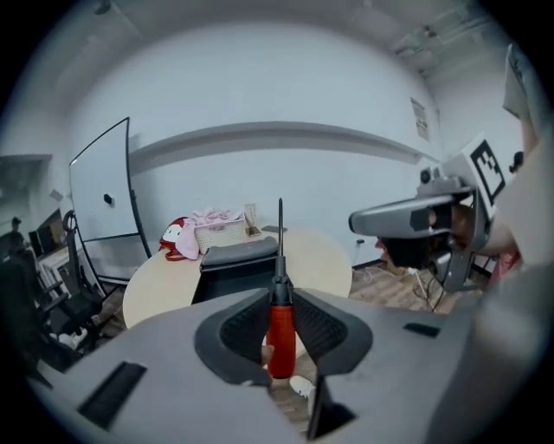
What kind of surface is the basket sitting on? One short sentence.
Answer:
It's on a light wood-coloured table with rounded edges.
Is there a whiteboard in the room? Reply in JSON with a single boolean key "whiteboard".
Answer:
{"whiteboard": true}
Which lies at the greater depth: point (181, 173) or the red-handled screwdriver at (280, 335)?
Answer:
Point (181, 173) sits farther back.
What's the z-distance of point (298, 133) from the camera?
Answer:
885 millimeters from the camera.
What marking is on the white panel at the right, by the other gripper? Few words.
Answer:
black-and-white square fiducial tag
